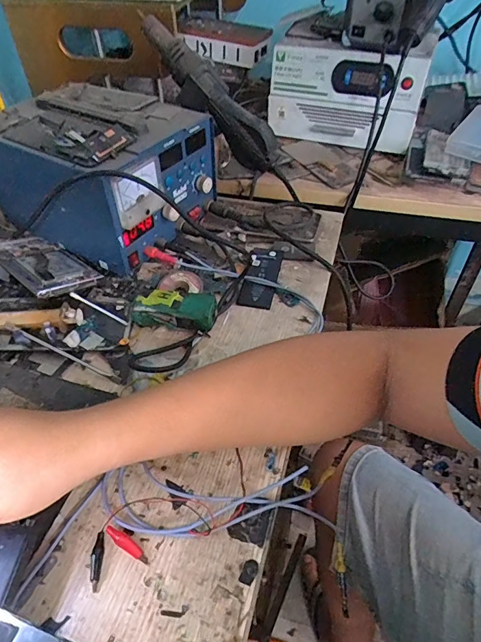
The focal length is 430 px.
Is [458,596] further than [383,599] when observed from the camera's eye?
No

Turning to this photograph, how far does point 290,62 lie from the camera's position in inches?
28.34

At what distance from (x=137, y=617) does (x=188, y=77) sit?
0.548 m

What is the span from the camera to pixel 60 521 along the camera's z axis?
327 millimetres

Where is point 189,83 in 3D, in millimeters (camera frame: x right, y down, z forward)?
(-62, -290, 522)

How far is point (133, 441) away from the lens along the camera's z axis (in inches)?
11.53

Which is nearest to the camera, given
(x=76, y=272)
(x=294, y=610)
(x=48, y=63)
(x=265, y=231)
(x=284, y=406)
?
(x=284, y=406)

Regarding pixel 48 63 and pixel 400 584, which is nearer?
pixel 400 584

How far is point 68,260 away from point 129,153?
14.9 centimetres

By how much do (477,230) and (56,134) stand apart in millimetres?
592

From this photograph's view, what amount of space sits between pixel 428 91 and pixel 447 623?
88.6cm

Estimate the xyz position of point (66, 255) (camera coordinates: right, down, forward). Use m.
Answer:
(-0.210, -0.079, 0.517)

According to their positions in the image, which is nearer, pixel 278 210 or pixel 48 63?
pixel 278 210

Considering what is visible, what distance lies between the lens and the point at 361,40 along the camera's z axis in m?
0.677

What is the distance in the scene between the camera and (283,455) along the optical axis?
354 mm

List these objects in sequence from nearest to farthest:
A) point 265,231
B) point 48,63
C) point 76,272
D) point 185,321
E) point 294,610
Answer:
1. point 185,321
2. point 76,272
3. point 265,231
4. point 48,63
5. point 294,610

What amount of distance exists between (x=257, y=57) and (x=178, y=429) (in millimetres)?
838

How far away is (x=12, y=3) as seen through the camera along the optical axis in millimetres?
621

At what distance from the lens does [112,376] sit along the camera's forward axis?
0.416m

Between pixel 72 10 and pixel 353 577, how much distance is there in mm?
873

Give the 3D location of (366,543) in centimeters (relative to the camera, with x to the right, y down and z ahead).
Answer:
(16.1, 28.5, 54.7)

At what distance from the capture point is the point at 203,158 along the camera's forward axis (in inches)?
21.03

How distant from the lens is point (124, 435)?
0.290 metres
